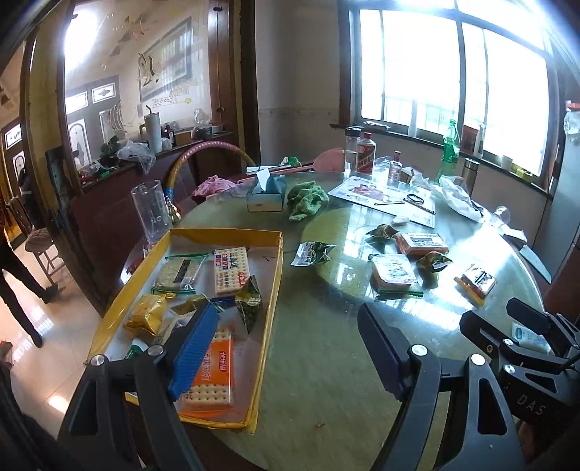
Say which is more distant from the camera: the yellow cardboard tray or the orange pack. yellow cardboard tray
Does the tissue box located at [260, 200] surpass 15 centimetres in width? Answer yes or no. No
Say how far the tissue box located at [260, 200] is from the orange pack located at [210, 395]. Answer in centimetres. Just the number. 41.8
